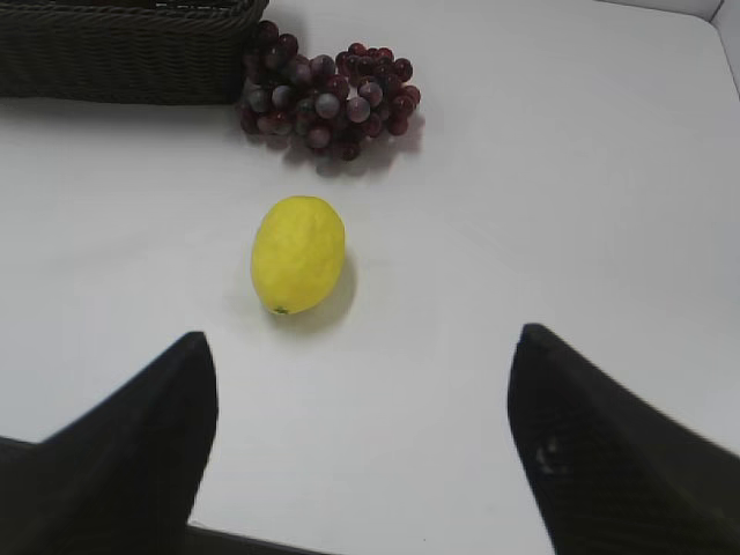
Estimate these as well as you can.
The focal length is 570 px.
Q1. What's the camera depth reading for the yellow lemon, in millimeters?
A1. 334

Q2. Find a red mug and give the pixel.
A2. No red mug in this image.

Q3. Point to the basket, then give the depth in millimeters.
A3. [127, 53], 420 mm

Q4. Depth to the surface at [459, 282], please. Answer in millimeters.
A4. 397

Q5. How far away from the viewer does the surface at [21, 304] sit, in millimeters?
A5. 369

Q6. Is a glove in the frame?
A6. No.

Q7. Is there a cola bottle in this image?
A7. No.

